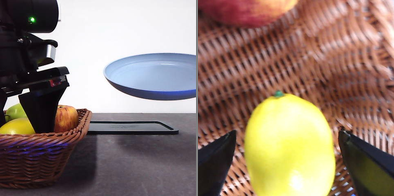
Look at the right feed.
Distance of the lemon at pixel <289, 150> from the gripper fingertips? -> 3.0cm
